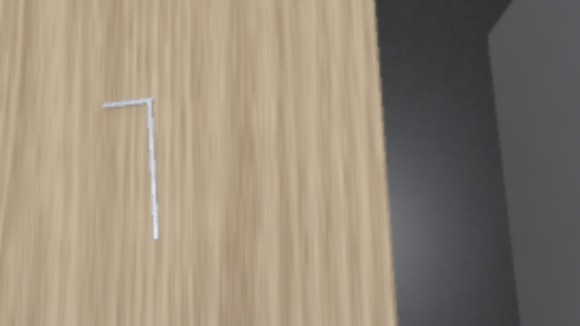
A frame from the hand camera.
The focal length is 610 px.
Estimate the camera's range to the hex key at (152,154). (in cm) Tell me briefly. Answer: 34.2 cm.
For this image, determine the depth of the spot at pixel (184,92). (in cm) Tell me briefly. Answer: Depth: 35.4 cm.
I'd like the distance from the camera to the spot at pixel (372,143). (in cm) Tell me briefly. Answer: Close to 34.6 cm.
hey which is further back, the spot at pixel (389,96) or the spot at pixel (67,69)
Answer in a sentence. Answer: I think the spot at pixel (389,96).
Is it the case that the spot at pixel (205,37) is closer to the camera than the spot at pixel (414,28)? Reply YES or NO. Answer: YES
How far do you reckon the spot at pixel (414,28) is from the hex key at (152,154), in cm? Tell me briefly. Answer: Straight line: 79.3 cm.
